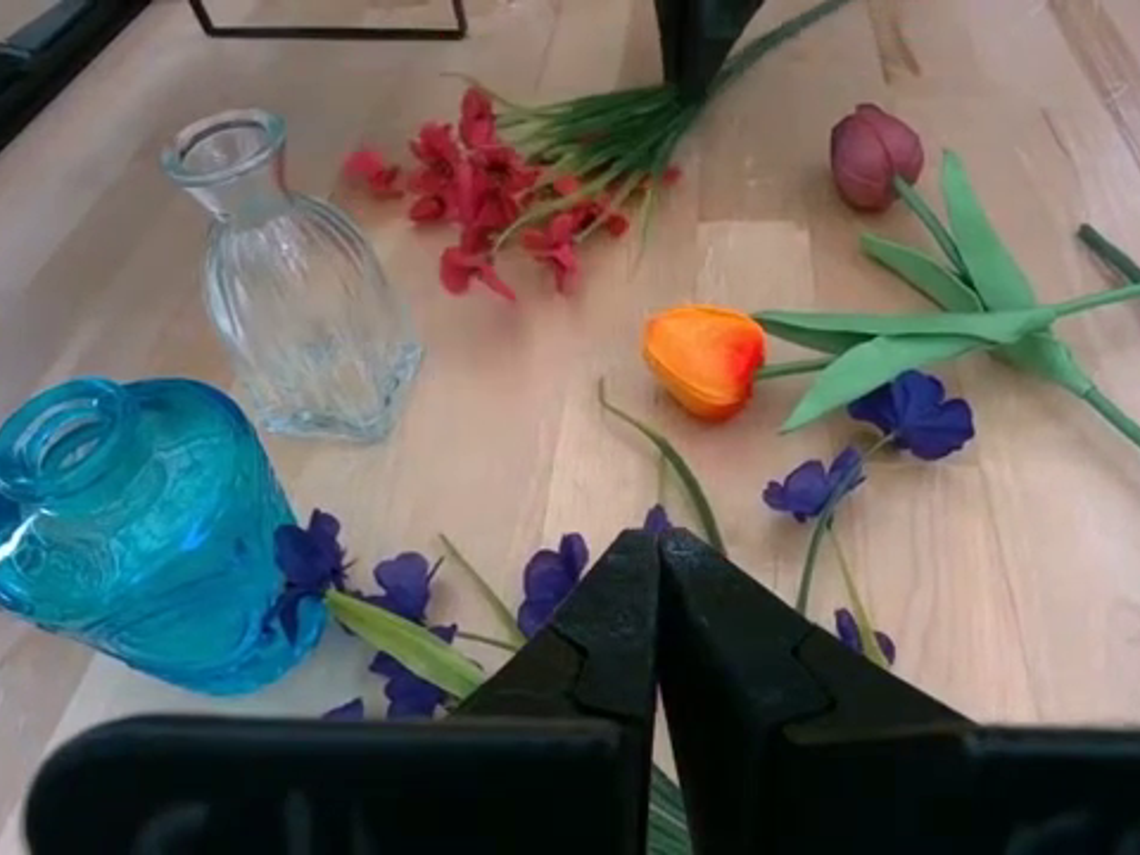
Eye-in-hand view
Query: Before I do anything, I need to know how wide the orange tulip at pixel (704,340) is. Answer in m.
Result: 0.038 meters
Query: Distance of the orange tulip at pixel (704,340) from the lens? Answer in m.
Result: 0.257 meters
